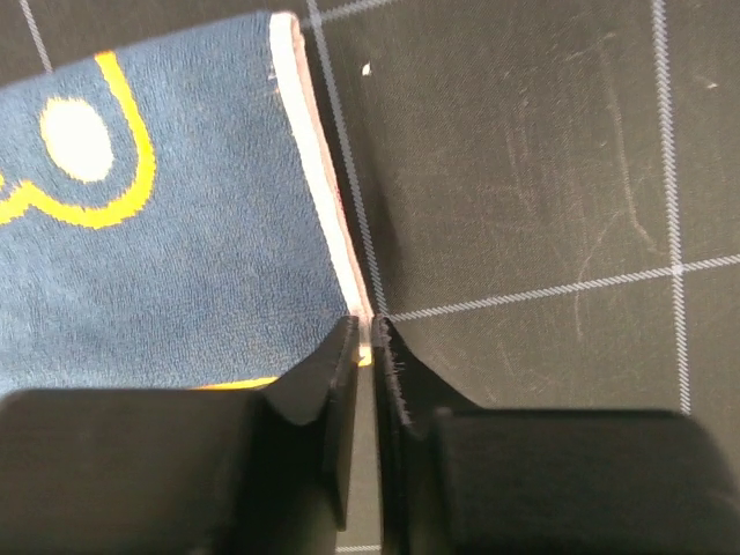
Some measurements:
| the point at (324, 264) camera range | 16.0 centimeters. |
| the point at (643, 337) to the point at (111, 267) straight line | 19.7 centimeters. |
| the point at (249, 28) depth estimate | 14.1 centimeters. |
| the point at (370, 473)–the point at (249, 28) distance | 17.6 centimeters. |
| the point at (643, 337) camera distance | 16.2 centimeters. |
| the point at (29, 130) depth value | 15.3 centimeters. |
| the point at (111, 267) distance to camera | 16.7 centimeters. |
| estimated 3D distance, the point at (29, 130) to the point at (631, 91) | 20.0 centimeters. |
